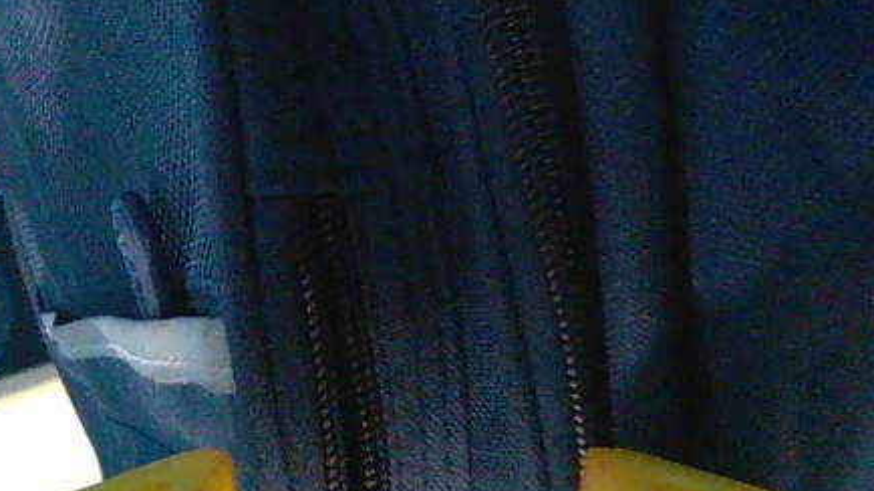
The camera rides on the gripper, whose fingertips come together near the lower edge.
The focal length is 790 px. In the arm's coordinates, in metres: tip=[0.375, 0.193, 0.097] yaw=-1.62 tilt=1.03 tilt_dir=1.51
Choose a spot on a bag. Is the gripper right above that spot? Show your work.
Bag: pixel (538, 67)
Where the gripper would land: (581, 408)
Error right in the image ≈ -0.014 m
Error up in the image ≈ 0.043 m
Image right, in the arm's axes = (cos(yaw), sin(yaw)) = (cos(-1.62), sin(-1.62)) = (-0.049, -0.999)
Image up, in the arm's axes = (-sin(yaw), cos(yaw)) = (0.999, -0.049)
Move = error right * image right + error up * image up = -0.014 * (-0.049, -0.999) + 0.043 * (0.999, -0.049) = (0.044, 0.012) m
New position = tip + move = (0.375, 0.193) + (0.044, 0.012) = (0.419, 0.205) m
Length of the move = sqrt(0.044^2 + 0.012^2) = 0.046 m
Lined up (within 0.02 m)? 0.046 >= 0.02, so no
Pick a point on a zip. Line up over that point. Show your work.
Zip: pixel (341, 355)
Where the gripper would land: (581, 408)
Error right in the image ≈ -0.021 m
Error up in the image ≈ 0.005 m
Image right, in the arm's axes = (cos(yaw), sin(yaw)) = (cos(-1.62), sin(-1.62)) = (-0.049, -0.999)
Image up, in the arm's axes = (-sin(yaw), cos(yaw)) = (0.999, -0.049)
Move = error right * image right + error up * image up = -0.021 * (-0.049, -0.999) + 0.005 * (0.999, -0.049) = (0.006, 0.021) m
New position = tip + move = (0.375, 0.193) + (0.006, 0.021) = (0.381, 0.214) m
Length of the move = sqrt(0.006^2 + 0.021^2) = 0.022 m
Lined up already (within 0.02 m)? 0.022 >= 0.02, so no
